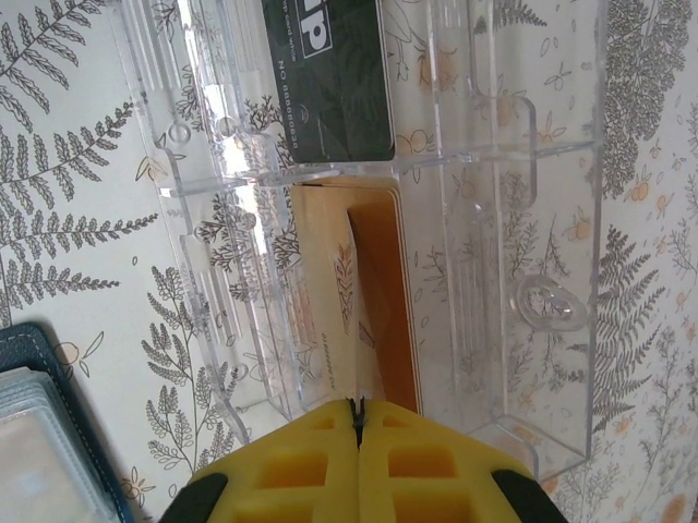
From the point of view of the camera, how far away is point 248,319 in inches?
7.02

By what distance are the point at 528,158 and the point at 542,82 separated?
3.9 centimetres

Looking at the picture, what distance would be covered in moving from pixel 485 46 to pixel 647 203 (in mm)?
167

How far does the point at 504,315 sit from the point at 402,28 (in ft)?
0.52

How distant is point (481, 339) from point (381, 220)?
0.495 ft

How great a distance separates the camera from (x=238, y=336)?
0.18 m

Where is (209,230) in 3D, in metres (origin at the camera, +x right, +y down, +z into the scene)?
(-0.055, -0.012, 0.164)

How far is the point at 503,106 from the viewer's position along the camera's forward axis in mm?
211

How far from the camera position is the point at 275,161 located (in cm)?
16.8

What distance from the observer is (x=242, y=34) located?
15.3 centimetres

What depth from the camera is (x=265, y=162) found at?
0.17 m

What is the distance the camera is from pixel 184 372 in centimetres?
17.2

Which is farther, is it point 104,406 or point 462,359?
point 462,359

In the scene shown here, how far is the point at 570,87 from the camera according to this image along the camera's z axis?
228 millimetres

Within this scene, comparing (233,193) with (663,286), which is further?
(663,286)

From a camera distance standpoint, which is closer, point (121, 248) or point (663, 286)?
point (121, 248)

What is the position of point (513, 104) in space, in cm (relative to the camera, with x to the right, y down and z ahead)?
(8.1, -7.9, 21.4)
